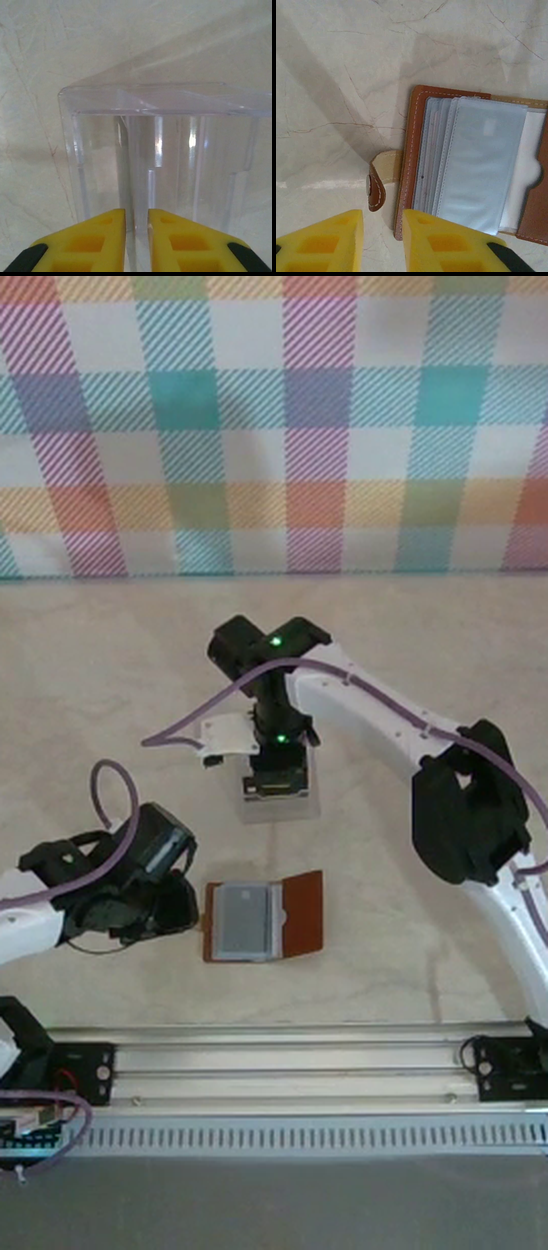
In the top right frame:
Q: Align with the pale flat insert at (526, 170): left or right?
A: Right.
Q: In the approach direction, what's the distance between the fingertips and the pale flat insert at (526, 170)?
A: Around 6.5 cm.
